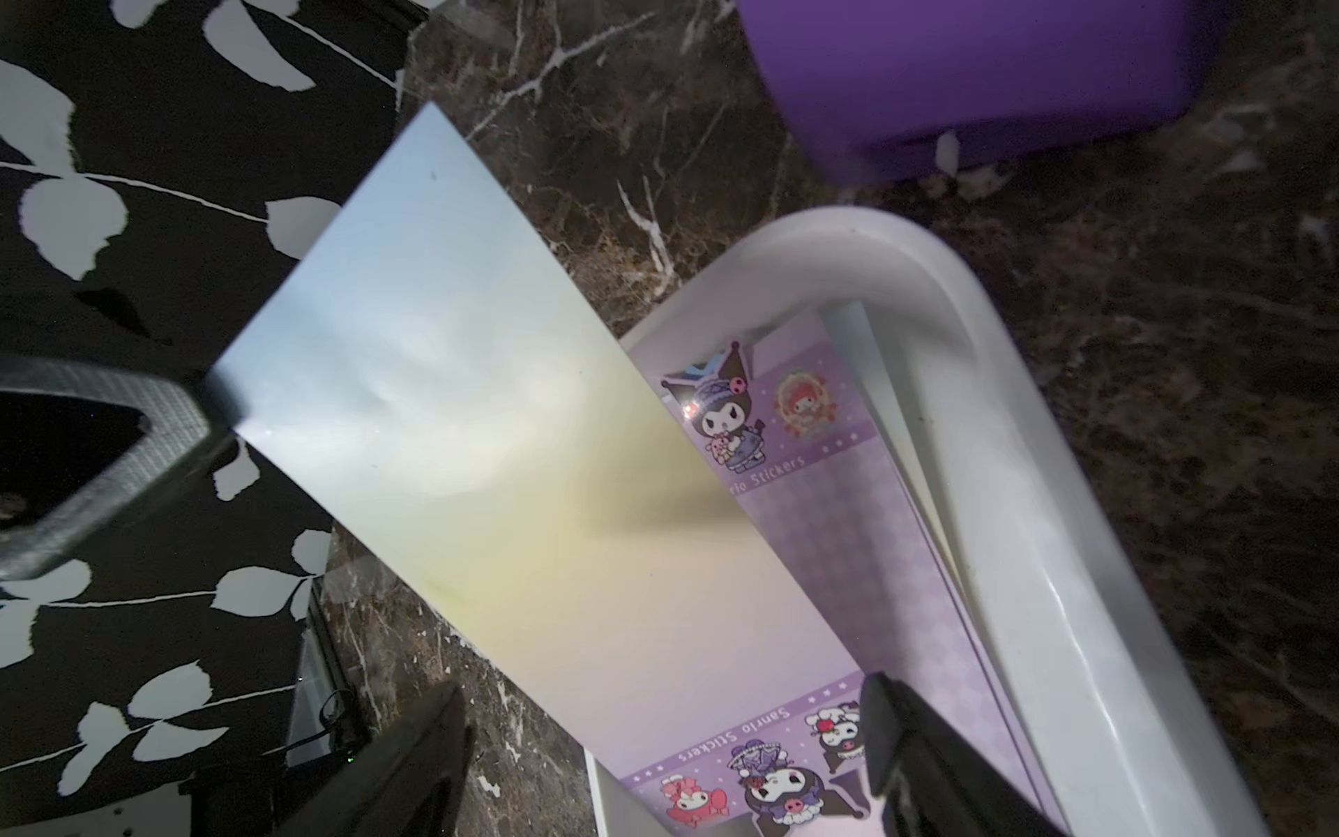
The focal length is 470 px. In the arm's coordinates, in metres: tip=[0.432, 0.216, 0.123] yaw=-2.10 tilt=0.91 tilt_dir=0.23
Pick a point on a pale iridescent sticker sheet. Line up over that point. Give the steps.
Pale iridescent sticker sheet: pixel (470, 434)
Where the gripper would land: (786, 642)
Offset right in the image ≈ -0.048 m
Offset up in the image ≈ 0.052 m
Image right, in the arm's axes = (cos(yaw), sin(yaw)) = (cos(-2.10), sin(-2.10)) = (-0.505, -0.863)
Image up, in the arm's axes = (-sin(yaw), cos(yaw)) = (0.863, -0.505)
Move = offset right · image right + offset up · image up = -0.048 · (-0.505, -0.863) + 0.052 · (0.863, -0.505) = (0.069, 0.015) m
New position = tip + move = (0.432, 0.216) + (0.069, 0.015) = (0.501, 0.231) m
Distance to move = √(0.069² + 0.015²) = 0.071 m
Lined up already (within 0.02 m)? 0.071 ≥ 0.02, so no
